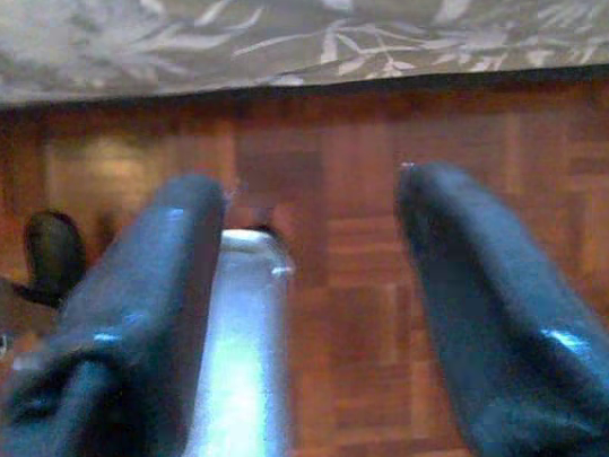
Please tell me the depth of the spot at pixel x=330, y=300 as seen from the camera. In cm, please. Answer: Around 74.1 cm.
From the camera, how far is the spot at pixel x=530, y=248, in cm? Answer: Around 6.6 cm.
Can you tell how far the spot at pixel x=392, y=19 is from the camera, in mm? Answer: Around 444 mm.
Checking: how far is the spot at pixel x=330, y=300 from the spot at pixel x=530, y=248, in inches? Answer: Around 27.0 in.
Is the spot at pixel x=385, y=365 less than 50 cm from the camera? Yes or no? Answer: No.
